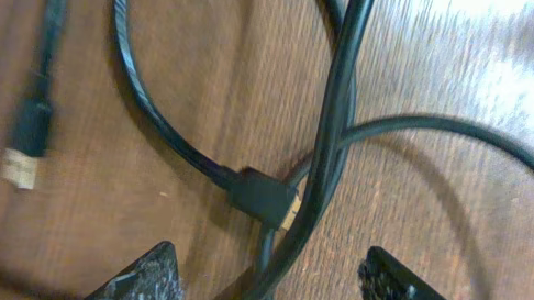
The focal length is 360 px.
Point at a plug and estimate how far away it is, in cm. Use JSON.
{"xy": [26, 148], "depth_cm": 13.0}
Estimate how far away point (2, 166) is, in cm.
13.4
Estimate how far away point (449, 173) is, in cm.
13.9
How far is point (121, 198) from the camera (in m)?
0.134
